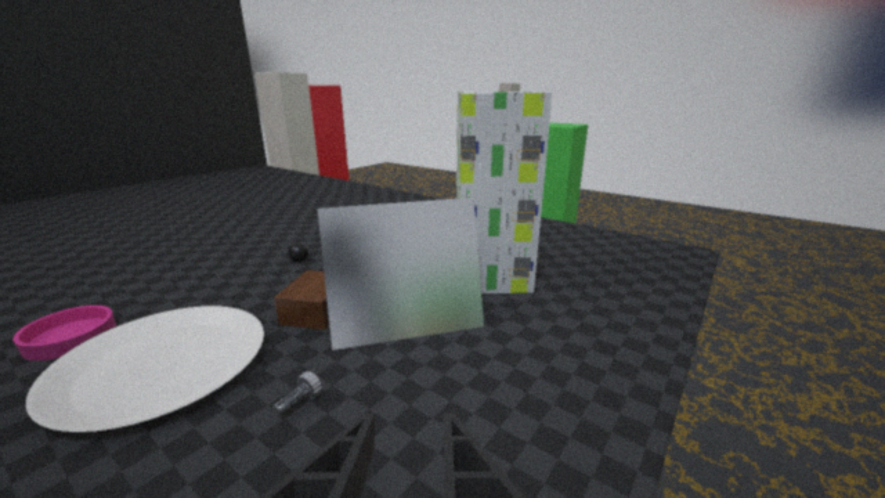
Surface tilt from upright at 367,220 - 19 deg
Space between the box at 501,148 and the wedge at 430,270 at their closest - 26 millimeters
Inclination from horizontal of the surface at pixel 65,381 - 24 deg
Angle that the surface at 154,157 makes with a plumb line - 0 deg
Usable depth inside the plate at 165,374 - 9 millimeters
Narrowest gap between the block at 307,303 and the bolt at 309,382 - 78 millimeters
